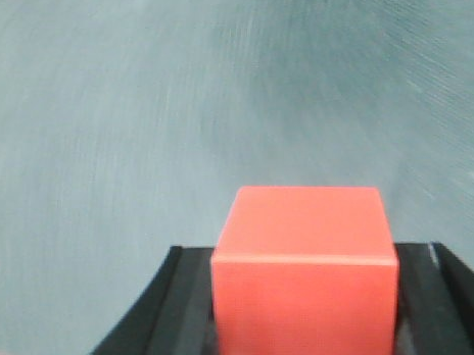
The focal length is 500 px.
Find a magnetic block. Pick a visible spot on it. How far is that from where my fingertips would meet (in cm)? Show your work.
Where the fingertips would meet: at (301, 267), depth ≈ 12.0 cm
Magnetic block: at (305, 260), depth ≈ 9.2 cm
Ahead = object depth − fingertip depth = 9.2 − 12.0 = -2.8 cm
Right of the fingertips ≈ 0.1 cm
Down from the fingertips ≈ -0.8 cm
Distance = √(ahead² + right² + down²) = √((-2.8)² + 0.1² + (-0.8)²) = 2.9 cm
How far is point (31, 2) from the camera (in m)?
0.214
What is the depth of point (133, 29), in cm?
21.2
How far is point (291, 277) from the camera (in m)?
0.093
